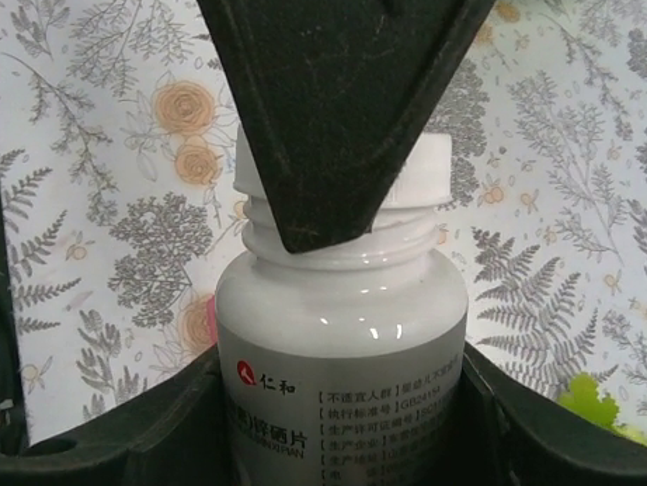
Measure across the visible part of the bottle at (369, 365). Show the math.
True size ≈ 4.6 cm
Edge pixels: (222, 364), (461, 367)
Size in pixels = √((461 − 222)² + (367 − 364)²) = 239 px
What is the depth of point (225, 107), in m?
0.371
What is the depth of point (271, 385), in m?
0.096
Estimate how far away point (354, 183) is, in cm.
8.2
